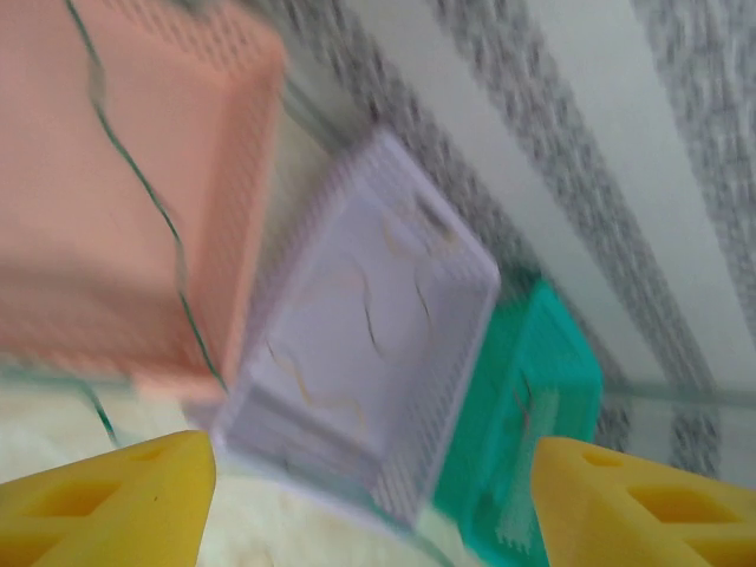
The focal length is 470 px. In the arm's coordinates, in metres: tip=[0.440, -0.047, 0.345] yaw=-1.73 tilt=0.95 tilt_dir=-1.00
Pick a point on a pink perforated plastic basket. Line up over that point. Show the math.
Pink perforated plastic basket: at (90, 304)
Where the gripper would land: (64, 381)
Error right in the picture ≈ 0.029 m
Error up in the picture ≈ 0.050 m
Picture right, in the arm's axes = (cos(yaw), sin(yaw)) = (cos(-1.73), sin(-1.73)) = (-0.159, -0.987)
Picture up, in the arm's axes = (-sin(yaw), cos(yaw)) = (0.987, -0.159)
Move = error right × picture right + error up × picture up = 0.029 × (-0.159, -0.987) + 0.050 × (0.987, -0.159) = (0.045, -0.037) m
Target = tip + move = (0.440, -0.047) + (0.045, -0.037) = (0.485, -0.084) m
Distance to move = √(0.045² + (-0.037)²) = 0.058 m
Lined up before the move (within 0.02 m)? 0.058 ≥ 0.02, so no
